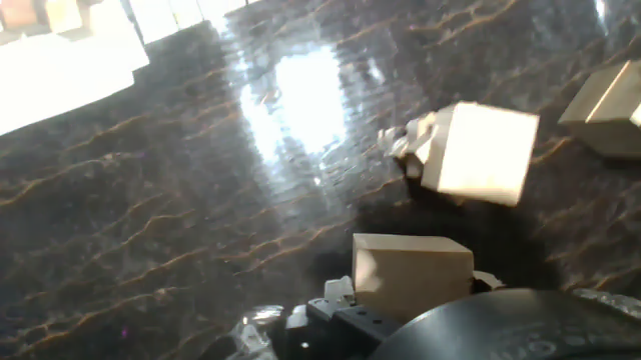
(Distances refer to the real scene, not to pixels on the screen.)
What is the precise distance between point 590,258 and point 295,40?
37.4cm

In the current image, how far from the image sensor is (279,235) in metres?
0.47

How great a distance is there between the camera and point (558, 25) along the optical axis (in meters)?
0.46

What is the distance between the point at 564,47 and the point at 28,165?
56.3cm

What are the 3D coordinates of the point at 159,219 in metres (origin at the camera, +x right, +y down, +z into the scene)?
(-0.175, 0.038, 0.475)

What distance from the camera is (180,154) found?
0.47 metres

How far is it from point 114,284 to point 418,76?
1.257ft

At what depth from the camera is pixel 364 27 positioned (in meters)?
0.46

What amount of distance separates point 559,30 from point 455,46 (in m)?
0.10

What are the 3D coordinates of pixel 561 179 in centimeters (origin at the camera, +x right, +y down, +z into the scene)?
(23.8, -0.4, 46.2)

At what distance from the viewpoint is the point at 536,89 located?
1.507 ft

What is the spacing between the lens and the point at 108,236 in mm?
478

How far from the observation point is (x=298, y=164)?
46.9 centimetres

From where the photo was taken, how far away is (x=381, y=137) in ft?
1.53

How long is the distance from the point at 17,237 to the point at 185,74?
0.25 meters

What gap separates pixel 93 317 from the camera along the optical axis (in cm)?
48.1

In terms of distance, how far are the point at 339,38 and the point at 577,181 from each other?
0.926ft

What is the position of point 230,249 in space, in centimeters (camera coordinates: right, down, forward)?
(-10.1, 7.0, 47.5)
